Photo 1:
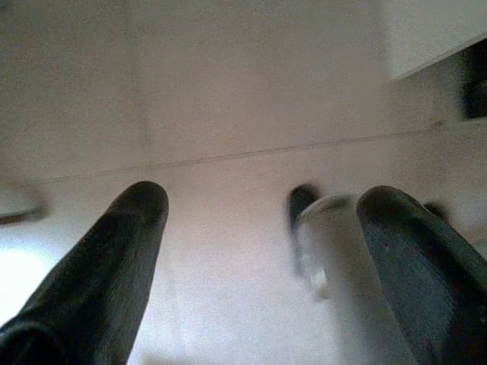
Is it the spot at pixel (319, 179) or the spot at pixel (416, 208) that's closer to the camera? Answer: the spot at pixel (416, 208)
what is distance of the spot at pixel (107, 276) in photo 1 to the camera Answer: 6.1 cm
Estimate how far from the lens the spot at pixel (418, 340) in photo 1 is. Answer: 7.4 cm
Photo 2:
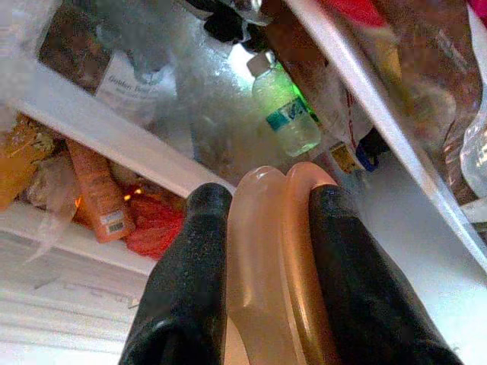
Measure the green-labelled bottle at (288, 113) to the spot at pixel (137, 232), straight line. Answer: 26.0 cm
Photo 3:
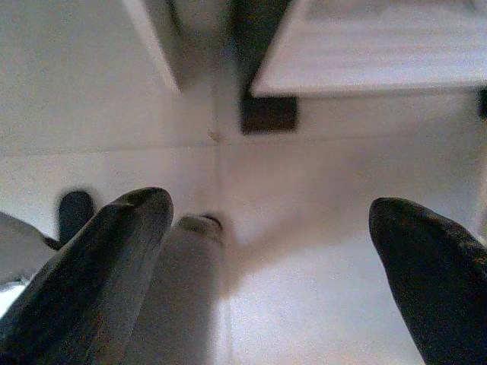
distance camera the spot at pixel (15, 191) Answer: 57.0 cm
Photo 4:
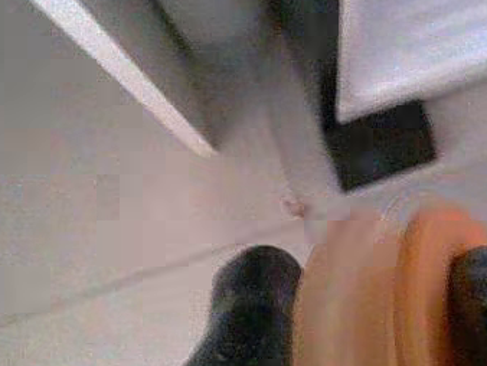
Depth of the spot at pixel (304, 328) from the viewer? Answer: 8.2 cm
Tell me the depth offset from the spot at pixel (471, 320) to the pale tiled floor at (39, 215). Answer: 64.5 cm
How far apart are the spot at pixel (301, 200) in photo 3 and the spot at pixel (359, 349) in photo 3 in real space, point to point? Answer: 32.7 cm
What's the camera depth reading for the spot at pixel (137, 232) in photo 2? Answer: 41.7 cm
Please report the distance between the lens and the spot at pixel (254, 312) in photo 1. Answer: 62.9 cm
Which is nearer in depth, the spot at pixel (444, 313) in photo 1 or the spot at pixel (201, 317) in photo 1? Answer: the spot at pixel (444, 313) in photo 1
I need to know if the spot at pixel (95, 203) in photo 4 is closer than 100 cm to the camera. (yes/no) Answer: yes
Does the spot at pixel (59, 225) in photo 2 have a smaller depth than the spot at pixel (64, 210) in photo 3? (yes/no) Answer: yes
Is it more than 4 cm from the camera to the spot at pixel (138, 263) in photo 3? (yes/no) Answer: yes
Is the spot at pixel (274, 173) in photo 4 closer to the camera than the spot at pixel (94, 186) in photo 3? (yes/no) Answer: no
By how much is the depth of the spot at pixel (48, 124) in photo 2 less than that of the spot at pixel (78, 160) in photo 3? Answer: 39.7 cm
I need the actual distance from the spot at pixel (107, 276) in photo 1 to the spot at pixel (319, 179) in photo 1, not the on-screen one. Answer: 57.5 cm
